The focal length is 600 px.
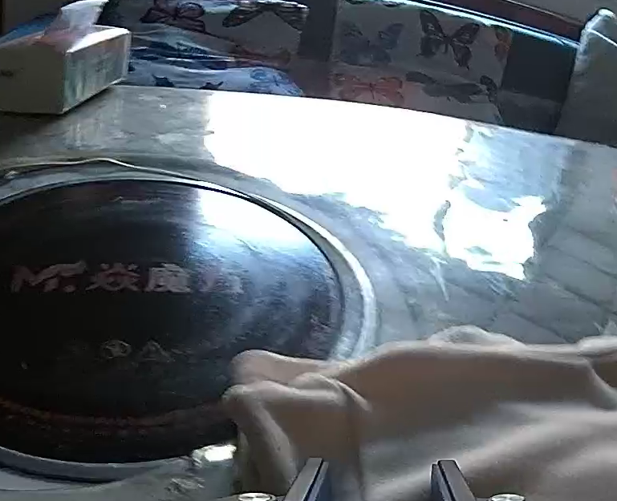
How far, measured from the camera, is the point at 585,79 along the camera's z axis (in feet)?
6.491

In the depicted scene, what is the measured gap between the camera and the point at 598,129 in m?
1.984

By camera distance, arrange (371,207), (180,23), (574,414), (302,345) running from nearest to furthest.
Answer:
(574,414), (302,345), (371,207), (180,23)

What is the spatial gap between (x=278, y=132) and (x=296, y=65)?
1.420 meters

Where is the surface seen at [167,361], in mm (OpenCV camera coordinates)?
(-57, 43, 228)

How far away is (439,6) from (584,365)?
1.972m

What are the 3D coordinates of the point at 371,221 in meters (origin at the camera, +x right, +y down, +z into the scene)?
(0.039, -0.018, 0.362)

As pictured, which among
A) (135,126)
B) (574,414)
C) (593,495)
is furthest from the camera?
(135,126)

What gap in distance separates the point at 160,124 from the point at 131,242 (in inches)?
7.42

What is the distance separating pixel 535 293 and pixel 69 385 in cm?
24.4

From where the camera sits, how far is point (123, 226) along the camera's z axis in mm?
317

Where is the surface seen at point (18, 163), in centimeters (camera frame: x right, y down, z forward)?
(-20.0, -6.4, 37.1)

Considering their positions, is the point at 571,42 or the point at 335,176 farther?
the point at 571,42

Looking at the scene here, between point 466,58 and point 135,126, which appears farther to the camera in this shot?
point 466,58

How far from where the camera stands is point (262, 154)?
1.435ft

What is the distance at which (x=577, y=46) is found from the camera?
6.652 ft

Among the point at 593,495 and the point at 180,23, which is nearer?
the point at 593,495

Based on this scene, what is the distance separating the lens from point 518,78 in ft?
6.512

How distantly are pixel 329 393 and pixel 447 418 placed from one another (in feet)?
0.135

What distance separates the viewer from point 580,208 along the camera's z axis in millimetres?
461

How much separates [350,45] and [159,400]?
5.816 feet

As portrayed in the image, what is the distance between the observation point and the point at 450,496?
4.47 inches

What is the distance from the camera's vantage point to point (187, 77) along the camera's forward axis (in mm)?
1582
